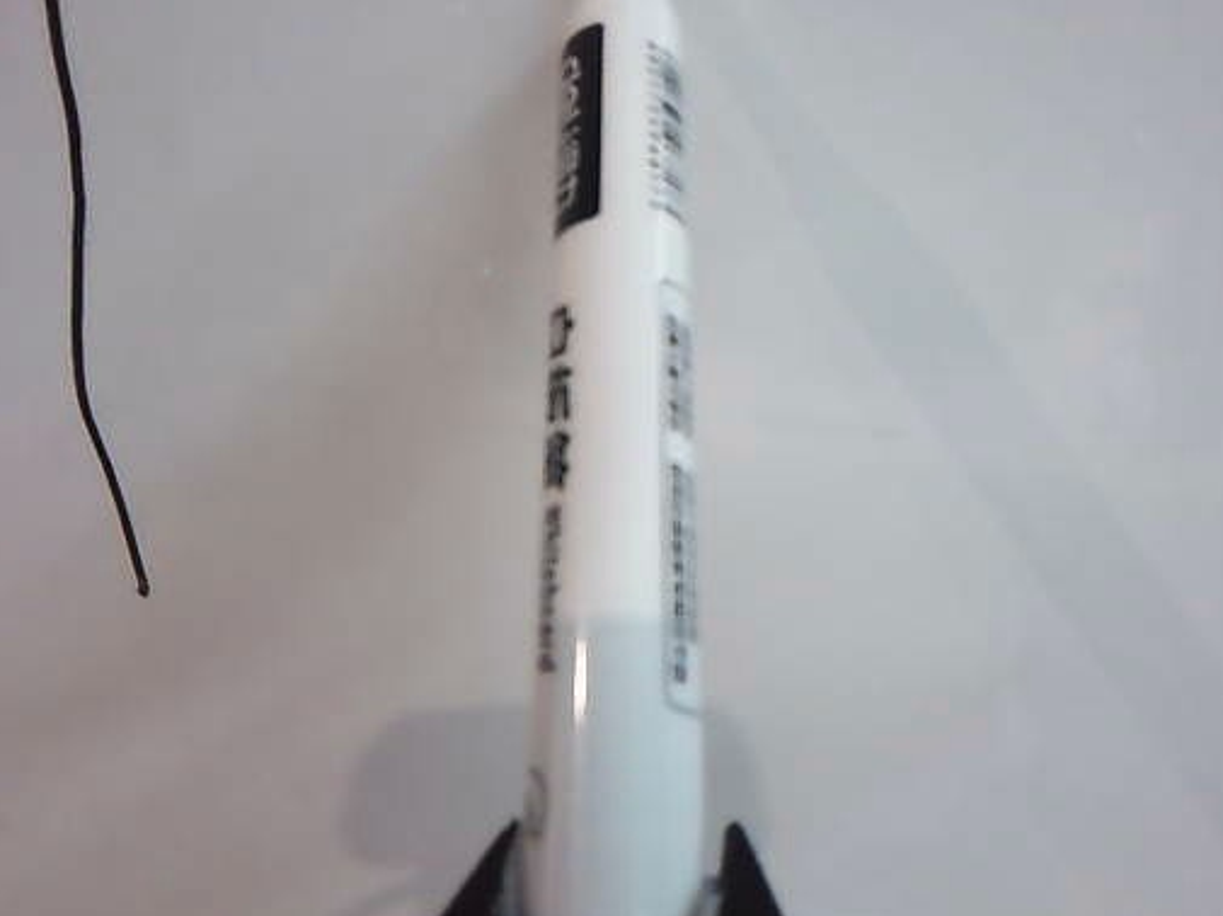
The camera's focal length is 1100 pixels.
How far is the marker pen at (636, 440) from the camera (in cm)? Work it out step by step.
Actual size ≈ 1.4 cm
Endpoints: (548, 442), (691, 439)
Size in the image = √((691 − 548)² + (442 − 439)²) = 143 px
Depth = focal length × actual size / size in the image = 1100 × 1.4 / 143 = 10.8 cm
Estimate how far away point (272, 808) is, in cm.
23.9
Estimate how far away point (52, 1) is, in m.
0.167
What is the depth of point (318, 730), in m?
0.228
